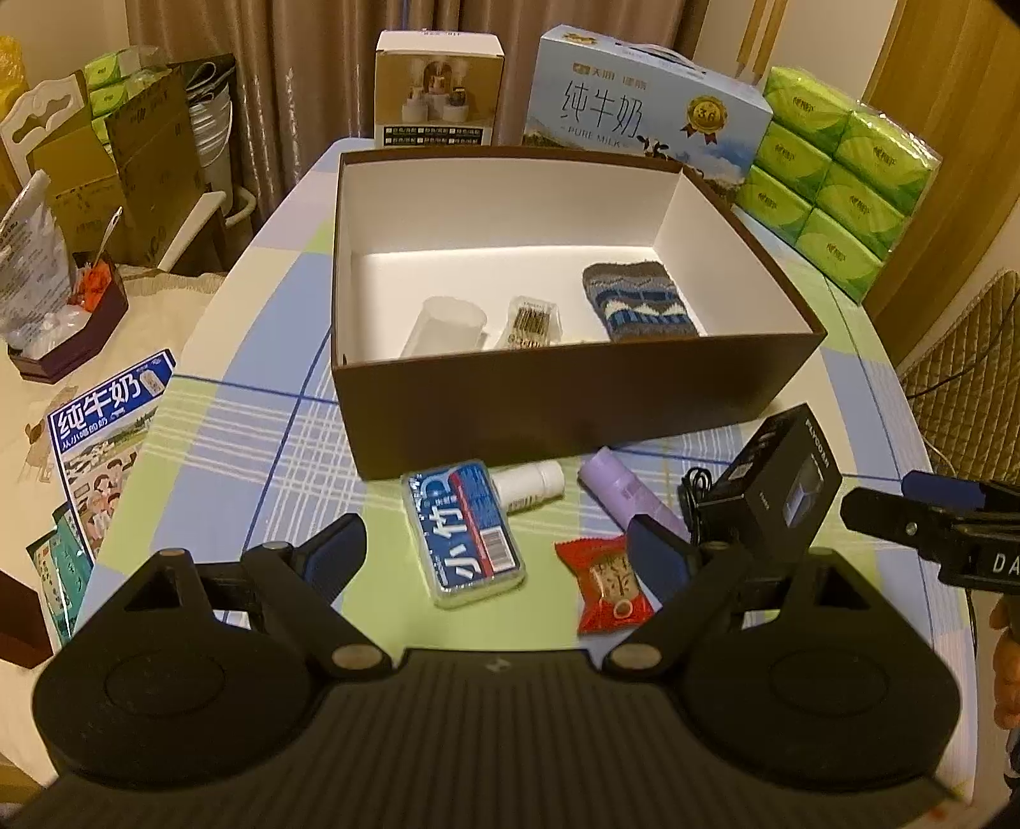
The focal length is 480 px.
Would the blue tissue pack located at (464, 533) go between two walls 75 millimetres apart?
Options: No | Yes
Yes
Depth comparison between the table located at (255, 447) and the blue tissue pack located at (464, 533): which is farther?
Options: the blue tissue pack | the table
the table
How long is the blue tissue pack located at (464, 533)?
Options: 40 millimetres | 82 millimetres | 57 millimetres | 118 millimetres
82 millimetres
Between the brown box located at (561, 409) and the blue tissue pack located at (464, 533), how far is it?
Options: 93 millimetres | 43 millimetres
93 millimetres
